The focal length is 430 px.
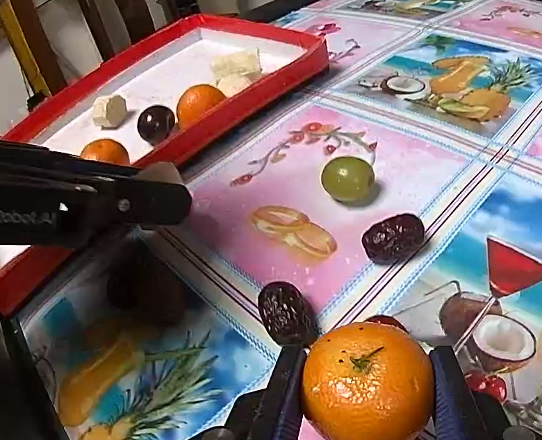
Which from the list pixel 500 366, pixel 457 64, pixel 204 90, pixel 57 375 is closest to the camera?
pixel 500 366

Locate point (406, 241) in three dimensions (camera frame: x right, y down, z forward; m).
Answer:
(0.057, 0.009, 0.172)

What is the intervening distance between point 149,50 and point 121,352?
0.34 meters

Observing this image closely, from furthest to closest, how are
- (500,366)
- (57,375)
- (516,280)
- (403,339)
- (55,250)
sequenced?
(55,250), (57,375), (516,280), (500,366), (403,339)

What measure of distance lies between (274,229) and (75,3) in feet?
6.77

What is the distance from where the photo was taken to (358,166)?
204mm

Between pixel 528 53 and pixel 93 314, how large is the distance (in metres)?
0.36

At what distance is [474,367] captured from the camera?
0.14 meters

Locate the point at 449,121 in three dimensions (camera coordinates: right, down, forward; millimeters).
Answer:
(108, -63, 244)

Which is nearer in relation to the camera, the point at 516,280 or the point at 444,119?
the point at 516,280

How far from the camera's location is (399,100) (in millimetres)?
275

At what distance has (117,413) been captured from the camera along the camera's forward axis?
164mm

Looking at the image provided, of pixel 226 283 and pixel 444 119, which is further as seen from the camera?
pixel 444 119

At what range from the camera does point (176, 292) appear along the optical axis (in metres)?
0.20

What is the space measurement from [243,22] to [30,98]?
1.71 m

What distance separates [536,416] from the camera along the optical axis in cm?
11.4

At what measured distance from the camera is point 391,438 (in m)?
0.09

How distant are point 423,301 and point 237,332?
79 mm

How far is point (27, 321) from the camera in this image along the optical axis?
222 millimetres

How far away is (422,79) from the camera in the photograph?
290 millimetres

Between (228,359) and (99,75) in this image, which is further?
(99,75)

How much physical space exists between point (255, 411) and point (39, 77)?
2150 millimetres

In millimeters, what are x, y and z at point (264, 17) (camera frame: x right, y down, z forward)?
(-18, -251, 492)
